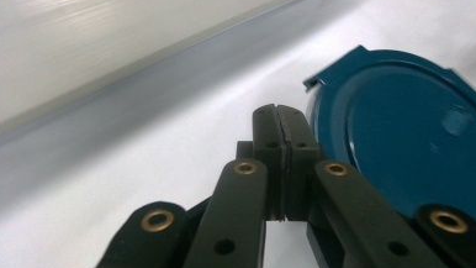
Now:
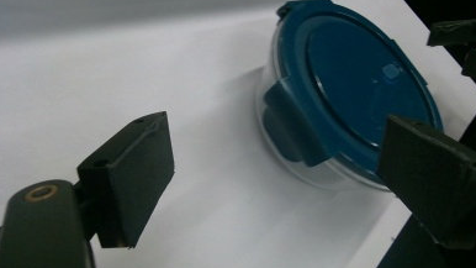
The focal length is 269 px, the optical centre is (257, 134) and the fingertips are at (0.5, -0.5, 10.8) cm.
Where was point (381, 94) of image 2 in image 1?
[445, 161]
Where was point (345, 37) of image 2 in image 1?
[390, 95]
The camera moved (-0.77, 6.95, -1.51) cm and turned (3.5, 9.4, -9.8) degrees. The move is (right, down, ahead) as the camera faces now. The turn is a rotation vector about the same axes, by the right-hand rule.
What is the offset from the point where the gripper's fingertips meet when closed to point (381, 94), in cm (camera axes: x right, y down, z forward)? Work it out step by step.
Same point in image 1: (445, 161)
Lens distortion: small
Without the rotation = (445, 161) rotated by (-3.5, -9.4, 9.8) degrees = (380, 200)
Parallax in y = 200 - 94 = 106 px
Pixels from centre = 200 - 134 = 66 px
Depth = (focal length * move down - pixels from centre * move ahead) / parallax = (269 * 6.95 - 66 * (-1.51)) / 106 = (1869.55 - (-99.66)) / 106 = 1969.21 / 106 = 18.6 cm
Right of the camera = (x - centre x) * depth / focal length = (381 - 257) * 18.6 / 269 = 8.6 cm
Down from the camera = (y - centre y) * depth / focal length = (94 - 134) * 18.6 / 269 = -2.8 cm
Offset = (right, down, depth) - fingertips = (8.6, -2.8, 18.6) - (0.5, -0.5, 10.8) = (8.1, -2.3, 7.8) cm
Between the fingers? no
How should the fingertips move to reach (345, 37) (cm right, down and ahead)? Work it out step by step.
Same point in image 1: (390, 95)
Lens distortion: small
Without the rotation = (390, 95) rotated by (-3.5, -9.4, 9.8) degrees = (341, 132)
Parallax in y = 132 - 37 = 95 px
Pixels from centre = 132 - 134 = -2 px
Depth = (focal length * move down - pixels from centre * move ahead) / parallax = (269 * 6.95 - (-2) * (-1.51)) / 95 = (1869.55 - 3.02) / 95 = 1866.53 / 95 = 19.6 cm
Right of the camera = (x - centre x) * depth / focal length = (345 - 257) * 19.6 / 269 = 6.4 cm
Down from the camera = (y - centre y) * depth / focal length = (37 - 134) * 19.6 / 269 = -7.1 cm
Offset = (right, down, depth) - fingertips = (6.4, -7.1, 19.6) - (0.5, -0.5, 10.8) = (5.9, -6.6, 8.8) cm
Between the fingers? no
